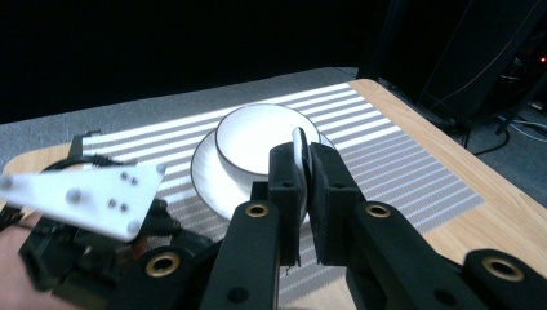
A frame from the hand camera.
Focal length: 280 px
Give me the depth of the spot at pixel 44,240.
It's 17.2 cm away.
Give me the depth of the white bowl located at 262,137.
It's 34.5 cm away.
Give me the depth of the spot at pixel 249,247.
It's 5.9 cm away.
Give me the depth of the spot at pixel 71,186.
It's 14.9 cm away.
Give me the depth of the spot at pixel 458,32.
It's 108.9 cm away.
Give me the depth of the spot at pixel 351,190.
It's 7.6 cm away.
